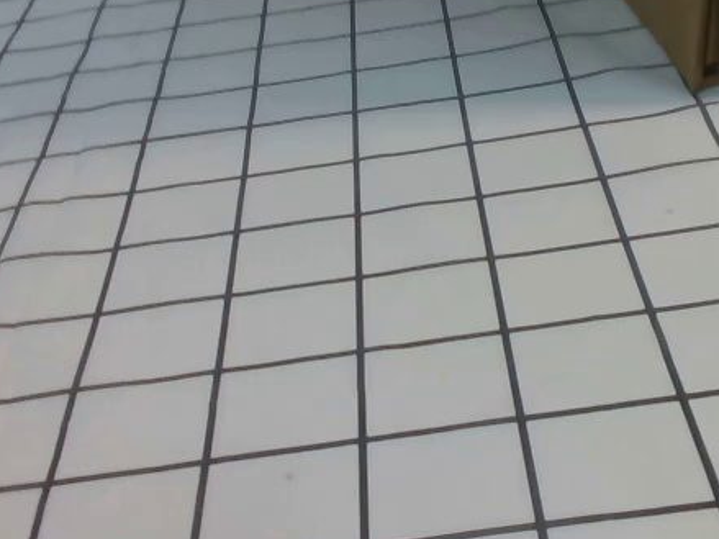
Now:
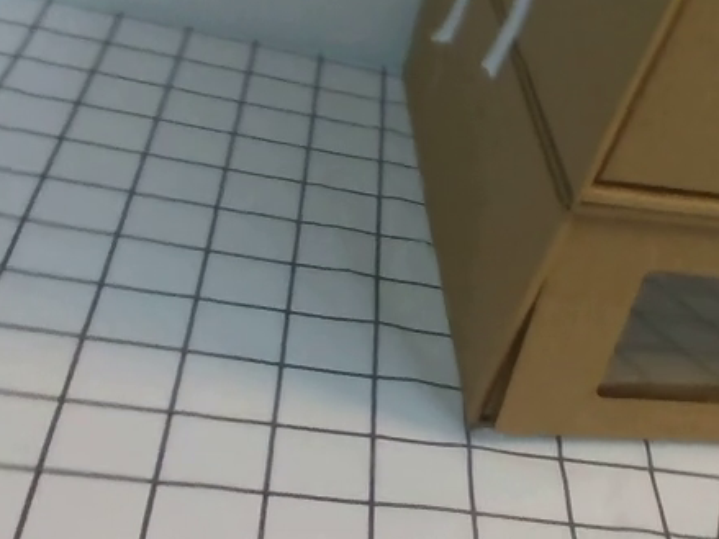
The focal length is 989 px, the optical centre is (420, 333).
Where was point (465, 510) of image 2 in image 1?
[718, 157]
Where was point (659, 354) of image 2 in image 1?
out of view
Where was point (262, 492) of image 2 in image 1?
[476, 197]
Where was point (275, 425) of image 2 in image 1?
[471, 143]
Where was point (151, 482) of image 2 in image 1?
[354, 216]
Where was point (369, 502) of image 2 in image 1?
[599, 177]
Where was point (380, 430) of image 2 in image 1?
[590, 118]
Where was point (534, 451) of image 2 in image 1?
out of view
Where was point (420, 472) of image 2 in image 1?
[650, 140]
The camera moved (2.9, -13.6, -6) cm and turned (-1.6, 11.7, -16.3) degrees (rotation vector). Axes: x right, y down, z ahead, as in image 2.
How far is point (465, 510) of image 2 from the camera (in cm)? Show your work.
Match in image 1: (718, 157)
Lens distortion: small
Without the rotation = (718, 157) rotated by (1.6, -11.7, 16.3) degrees = (550, 196)
Disparity in y = 196 − 510 = -314 px
Pixels from centre = 196 − 333 = -137 px
Depth = (focal length × move down − pixels from centre × move ahead) ÷ disparity = (989 × (-13.6) − (-137) × (-6)) ÷ (-314) = (-13450.4 − 822) ÷ (-314) = -14272.4 ÷ (-314) = 45.5 cm
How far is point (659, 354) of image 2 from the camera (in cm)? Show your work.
Match in image 1: out of view, so can't triangulate
Depth by eye ≈ 47.9 cm
